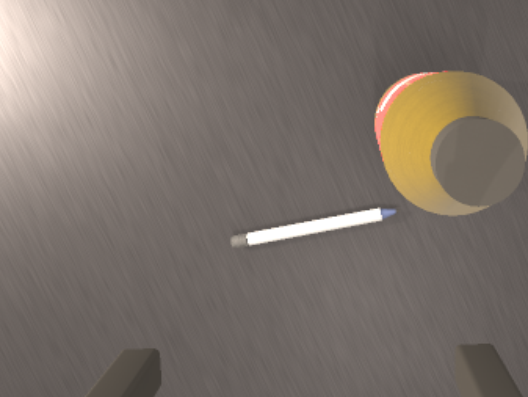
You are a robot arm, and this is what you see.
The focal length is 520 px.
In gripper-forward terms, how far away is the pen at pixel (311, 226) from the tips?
0.192 metres

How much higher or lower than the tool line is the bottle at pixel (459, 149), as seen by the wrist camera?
up: 0.054 metres

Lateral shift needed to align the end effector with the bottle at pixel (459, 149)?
right: 0.049 metres

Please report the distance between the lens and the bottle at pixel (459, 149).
0.175 metres

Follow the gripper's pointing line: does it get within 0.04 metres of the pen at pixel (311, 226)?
yes

